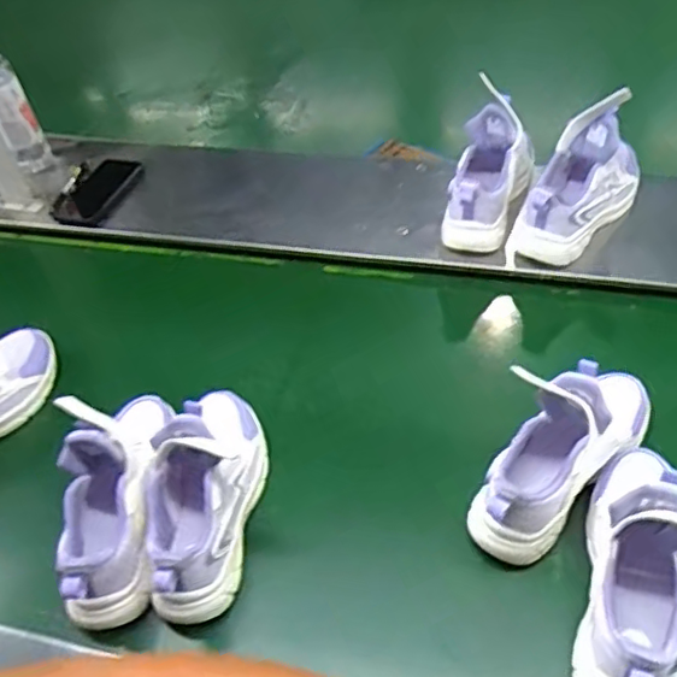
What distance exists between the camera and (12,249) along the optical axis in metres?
1.165

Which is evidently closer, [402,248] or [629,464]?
[629,464]

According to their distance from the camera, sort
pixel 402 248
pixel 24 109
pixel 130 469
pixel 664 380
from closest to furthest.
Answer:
1. pixel 130 469
2. pixel 664 380
3. pixel 402 248
4. pixel 24 109

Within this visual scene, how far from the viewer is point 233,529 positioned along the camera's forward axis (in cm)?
68.1

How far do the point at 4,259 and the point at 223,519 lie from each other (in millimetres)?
758

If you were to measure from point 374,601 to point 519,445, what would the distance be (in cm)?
22.0

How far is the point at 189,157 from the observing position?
1183 millimetres

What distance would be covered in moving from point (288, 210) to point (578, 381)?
0.563m

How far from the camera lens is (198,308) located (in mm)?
1106

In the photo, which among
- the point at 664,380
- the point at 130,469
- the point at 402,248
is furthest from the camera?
the point at 402,248

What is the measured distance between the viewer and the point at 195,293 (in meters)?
1.093

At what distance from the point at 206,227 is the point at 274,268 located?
12.6cm

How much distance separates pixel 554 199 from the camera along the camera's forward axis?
2.825 ft

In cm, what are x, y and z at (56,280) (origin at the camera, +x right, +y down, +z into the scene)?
(-48.0, -9.9, 118.6)

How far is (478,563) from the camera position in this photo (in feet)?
2.312

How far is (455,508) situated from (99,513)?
0.369 meters

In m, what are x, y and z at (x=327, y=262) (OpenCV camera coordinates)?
(-0.017, -0.111, 1.008)

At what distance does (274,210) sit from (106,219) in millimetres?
276

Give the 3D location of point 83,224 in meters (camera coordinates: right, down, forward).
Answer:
(-0.402, -0.180, 1.100)

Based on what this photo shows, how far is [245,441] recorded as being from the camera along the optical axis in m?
0.748

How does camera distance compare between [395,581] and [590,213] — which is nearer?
[395,581]

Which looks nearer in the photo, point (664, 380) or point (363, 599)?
point (363, 599)

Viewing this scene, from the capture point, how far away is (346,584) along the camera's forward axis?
0.723m
